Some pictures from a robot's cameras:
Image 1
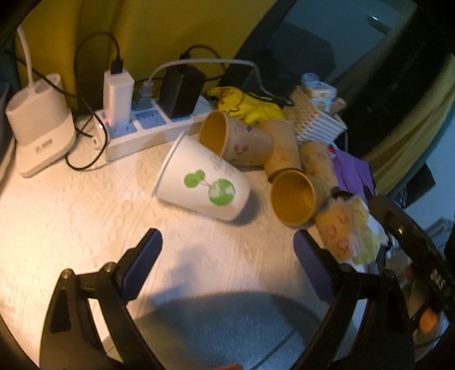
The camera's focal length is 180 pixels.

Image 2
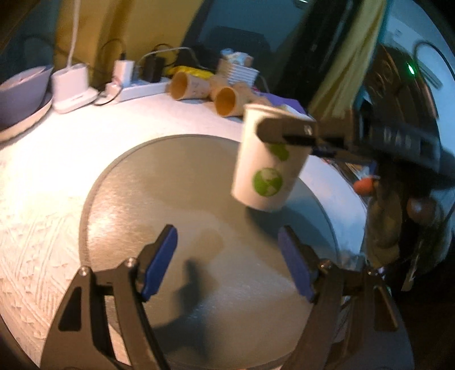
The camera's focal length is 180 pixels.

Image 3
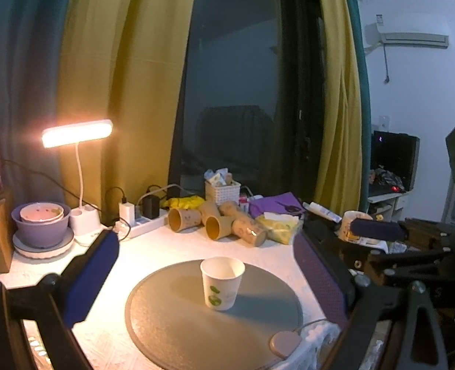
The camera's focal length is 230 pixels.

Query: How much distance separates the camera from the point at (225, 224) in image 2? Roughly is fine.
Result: about 7 inches
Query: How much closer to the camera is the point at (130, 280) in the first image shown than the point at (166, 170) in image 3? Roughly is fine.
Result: 25 inches
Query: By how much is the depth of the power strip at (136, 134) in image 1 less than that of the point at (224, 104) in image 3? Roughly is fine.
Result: 30 inches
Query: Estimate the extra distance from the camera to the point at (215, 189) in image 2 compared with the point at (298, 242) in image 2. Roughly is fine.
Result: about 4 inches
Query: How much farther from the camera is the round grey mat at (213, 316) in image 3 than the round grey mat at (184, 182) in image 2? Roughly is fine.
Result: 6 inches
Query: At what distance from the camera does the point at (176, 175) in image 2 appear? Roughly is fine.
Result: about 8 inches
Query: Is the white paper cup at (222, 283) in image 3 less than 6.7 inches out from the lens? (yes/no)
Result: no
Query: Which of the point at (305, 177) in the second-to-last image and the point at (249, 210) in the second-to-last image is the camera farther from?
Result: the point at (305, 177) in the second-to-last image
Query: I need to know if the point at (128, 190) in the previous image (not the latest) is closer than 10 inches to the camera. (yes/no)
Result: yes
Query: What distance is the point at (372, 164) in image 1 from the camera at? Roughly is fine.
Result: about 28 inches
